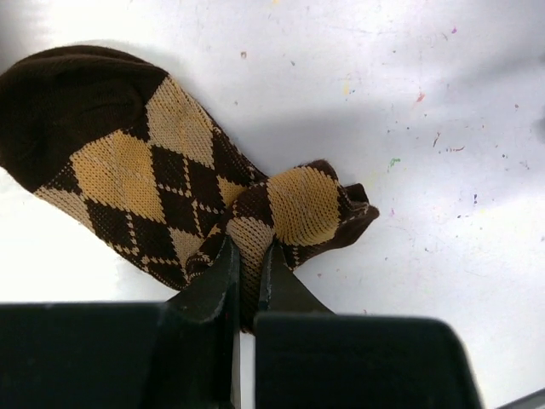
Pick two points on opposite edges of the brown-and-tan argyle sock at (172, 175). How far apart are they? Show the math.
Actual size ≈ 7.6 cm
Edge pixels: (125, 258), (207, 114)
Apparent size = √((207 − 125)² + (258 − 114)²) = 166 px
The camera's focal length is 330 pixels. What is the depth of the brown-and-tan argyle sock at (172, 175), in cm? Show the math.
Depth = focal length × actual size / apparent size = 330 × 7.6 / 166 = 15.1 cm
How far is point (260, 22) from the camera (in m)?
0.159
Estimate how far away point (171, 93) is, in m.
0.145
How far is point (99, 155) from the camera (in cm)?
14.1
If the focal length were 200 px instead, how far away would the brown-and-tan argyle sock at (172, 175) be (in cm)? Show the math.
Depth = focal length × actual size / apparent size = 200 × 7.6 / 166 = 9.2 cm
